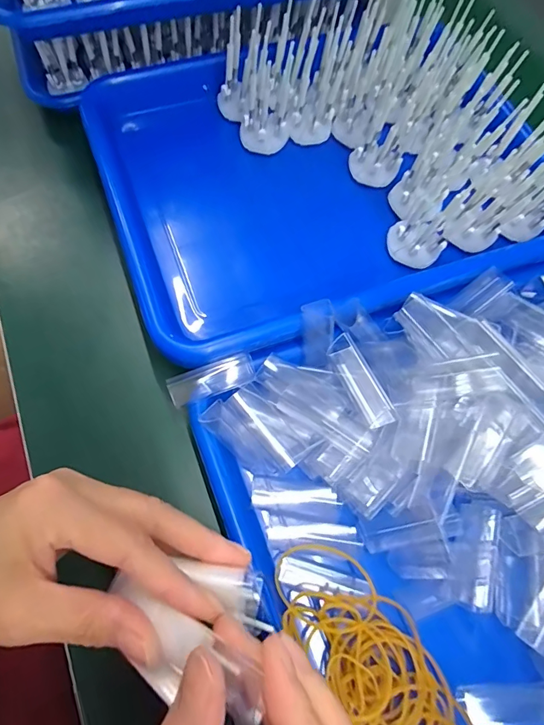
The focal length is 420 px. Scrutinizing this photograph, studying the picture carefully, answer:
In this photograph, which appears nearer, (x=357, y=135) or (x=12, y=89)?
(x=357, y=135)

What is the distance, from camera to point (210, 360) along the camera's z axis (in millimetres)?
261

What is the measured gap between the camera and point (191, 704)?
0.15m

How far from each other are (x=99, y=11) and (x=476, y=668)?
0.48m

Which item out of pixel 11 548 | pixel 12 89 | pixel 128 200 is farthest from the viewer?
pixel 12 89

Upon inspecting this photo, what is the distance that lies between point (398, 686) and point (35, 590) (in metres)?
0.19

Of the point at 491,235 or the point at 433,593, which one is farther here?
the point at 491,235

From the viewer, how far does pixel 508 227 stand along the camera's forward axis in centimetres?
34.0

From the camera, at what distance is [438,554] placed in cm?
25.7

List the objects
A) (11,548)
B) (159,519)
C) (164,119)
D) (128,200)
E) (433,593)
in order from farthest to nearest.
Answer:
(164,119)
(128,200)
(433,593)
(159,519)
(11,548)

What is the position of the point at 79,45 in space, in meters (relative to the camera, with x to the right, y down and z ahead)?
(-0.176, -0.287, 0.353)

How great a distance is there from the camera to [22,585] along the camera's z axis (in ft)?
0.55

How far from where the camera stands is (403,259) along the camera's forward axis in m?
0.32

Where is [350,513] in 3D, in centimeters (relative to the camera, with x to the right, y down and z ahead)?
(4.6, 9.3, 27.3)

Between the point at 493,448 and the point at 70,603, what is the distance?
236mm

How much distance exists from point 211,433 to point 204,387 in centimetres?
2.9

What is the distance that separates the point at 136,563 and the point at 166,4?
364mm

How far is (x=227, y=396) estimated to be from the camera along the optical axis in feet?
0.87

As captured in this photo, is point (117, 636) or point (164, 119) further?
point (164, 119)

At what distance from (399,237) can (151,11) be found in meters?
0.25

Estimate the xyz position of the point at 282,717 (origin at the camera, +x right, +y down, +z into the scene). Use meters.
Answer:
(0.002, 0.116, 0.144)

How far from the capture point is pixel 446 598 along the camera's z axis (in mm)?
252

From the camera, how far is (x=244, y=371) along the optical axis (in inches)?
10.88
